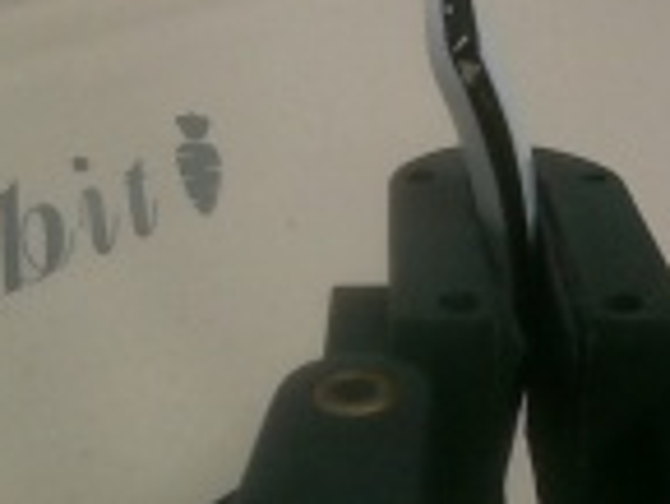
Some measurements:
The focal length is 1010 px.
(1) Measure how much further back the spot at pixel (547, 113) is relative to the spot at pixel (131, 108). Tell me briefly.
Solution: I'd say 5 cm.
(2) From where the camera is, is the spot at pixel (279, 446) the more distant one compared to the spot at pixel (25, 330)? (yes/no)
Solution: No.
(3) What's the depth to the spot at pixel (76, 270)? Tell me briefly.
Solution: 17 cm.
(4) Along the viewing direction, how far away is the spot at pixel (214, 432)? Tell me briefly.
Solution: It's roughly 17 cm from the lens.
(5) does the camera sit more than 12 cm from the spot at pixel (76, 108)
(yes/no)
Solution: Yes.
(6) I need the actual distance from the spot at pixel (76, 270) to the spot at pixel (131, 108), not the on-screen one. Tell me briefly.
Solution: Roughly 3 cm in a straight line.
